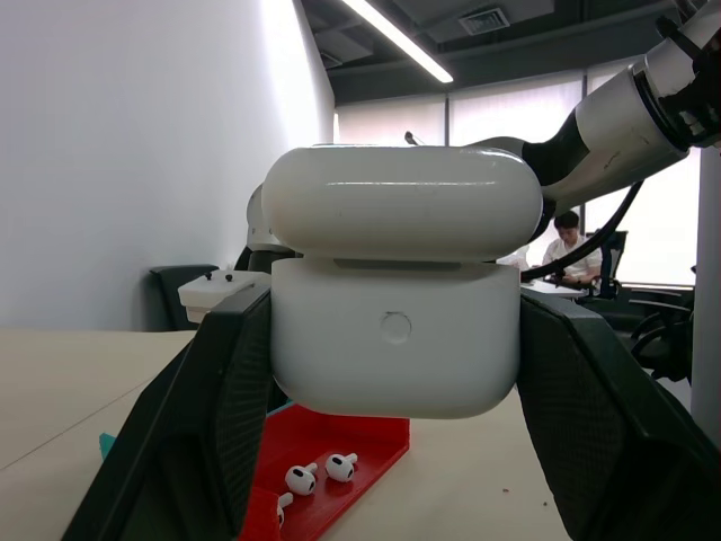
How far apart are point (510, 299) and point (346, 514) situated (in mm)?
231

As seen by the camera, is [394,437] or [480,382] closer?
[480,382]

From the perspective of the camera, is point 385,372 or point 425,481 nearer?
point 385,372

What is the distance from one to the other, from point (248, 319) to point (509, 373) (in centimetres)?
5.0

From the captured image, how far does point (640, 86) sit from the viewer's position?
0.909 ft

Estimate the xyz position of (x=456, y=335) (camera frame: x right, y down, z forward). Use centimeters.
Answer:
(1.8, 1.2, 8.2)

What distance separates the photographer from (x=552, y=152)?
31.9 cm

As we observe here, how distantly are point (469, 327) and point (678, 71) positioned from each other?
0.917 ft

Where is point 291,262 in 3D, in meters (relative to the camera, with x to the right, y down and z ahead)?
(-0.014, -0.002, 0.090)

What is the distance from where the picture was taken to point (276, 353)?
0.289 feet

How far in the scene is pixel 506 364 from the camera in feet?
0.275

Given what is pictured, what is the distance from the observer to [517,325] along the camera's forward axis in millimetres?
88

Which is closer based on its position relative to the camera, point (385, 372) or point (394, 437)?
point (385, 372)

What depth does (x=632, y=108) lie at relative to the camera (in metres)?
0.279

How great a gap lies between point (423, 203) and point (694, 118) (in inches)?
11.07

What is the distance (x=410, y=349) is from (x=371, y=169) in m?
0.034

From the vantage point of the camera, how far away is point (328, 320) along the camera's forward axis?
0.084m

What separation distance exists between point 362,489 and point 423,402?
0.236m

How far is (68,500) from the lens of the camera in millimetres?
298

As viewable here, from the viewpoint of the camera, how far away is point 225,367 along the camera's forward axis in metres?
0.066

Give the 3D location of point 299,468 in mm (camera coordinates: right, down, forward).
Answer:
(-37, 120, 270)
